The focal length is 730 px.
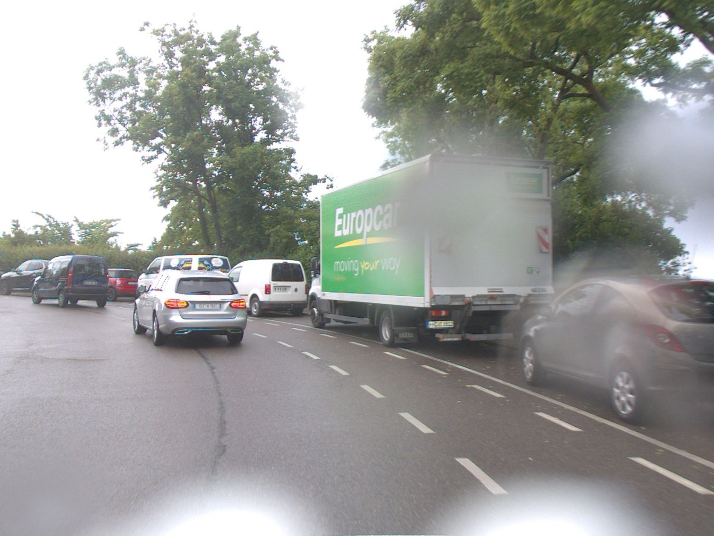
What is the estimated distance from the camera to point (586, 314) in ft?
28.4

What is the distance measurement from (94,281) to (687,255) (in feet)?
64.0

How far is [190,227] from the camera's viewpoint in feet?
163

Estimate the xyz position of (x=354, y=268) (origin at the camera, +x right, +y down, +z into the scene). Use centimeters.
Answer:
(-7, 0, 1626)

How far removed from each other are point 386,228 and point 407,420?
725 centimetres

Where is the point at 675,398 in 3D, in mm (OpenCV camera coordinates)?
(3138, 1226, 7138)

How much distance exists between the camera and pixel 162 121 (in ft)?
114

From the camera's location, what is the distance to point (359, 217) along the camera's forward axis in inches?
625

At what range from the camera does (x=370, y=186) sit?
15.3m

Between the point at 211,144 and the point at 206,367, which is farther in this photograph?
the point at 211,144

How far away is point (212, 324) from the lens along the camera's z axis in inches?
541

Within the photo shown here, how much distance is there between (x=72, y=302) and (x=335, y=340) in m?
14.2

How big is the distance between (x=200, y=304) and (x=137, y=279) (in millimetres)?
21038

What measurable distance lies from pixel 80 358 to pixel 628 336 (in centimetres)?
945

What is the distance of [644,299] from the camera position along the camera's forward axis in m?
7.69

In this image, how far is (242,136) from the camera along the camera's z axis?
33354 millimetres

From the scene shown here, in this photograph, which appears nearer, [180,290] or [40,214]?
[180,290]

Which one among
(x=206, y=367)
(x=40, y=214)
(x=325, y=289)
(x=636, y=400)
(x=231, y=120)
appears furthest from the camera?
(x=40, y=214)

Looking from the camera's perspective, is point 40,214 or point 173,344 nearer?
point 173,344

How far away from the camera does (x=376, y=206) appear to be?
1503cm

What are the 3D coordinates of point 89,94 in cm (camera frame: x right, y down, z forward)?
(-1322, -818, 3639)

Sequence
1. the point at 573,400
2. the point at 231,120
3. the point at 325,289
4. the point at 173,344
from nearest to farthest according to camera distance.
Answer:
the point at 573,400, the point at 173,344, the point at 325,289, the point at 231,120

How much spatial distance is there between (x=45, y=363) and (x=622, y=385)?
9529 mm
